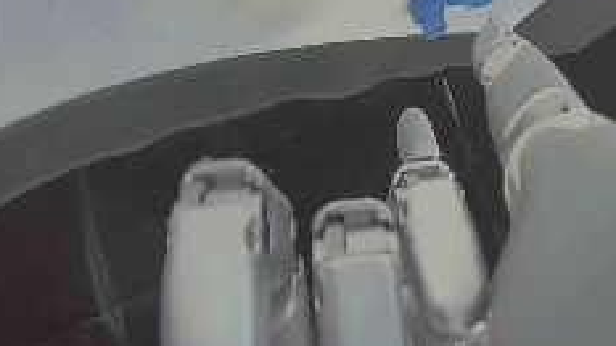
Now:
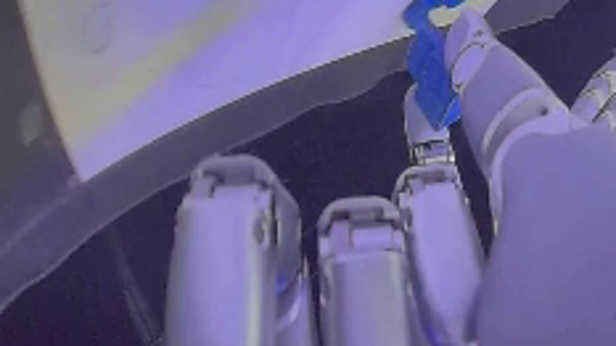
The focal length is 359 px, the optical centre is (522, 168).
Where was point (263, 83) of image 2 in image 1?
[216, 54]
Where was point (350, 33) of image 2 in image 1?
[339, 12]
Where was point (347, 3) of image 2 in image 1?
out of view
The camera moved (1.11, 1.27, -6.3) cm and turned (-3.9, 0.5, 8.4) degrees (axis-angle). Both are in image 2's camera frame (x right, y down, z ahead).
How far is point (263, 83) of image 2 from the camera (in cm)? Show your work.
Match in image 1: (216, 54)
Lens distortion: too large to triangulate
Depth ≈ 19.3 cm
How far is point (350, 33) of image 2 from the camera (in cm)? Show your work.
Match in image 1: (339, 12)
Lens distortion: too large to triangulate
Depth ≈ 23.4 cm
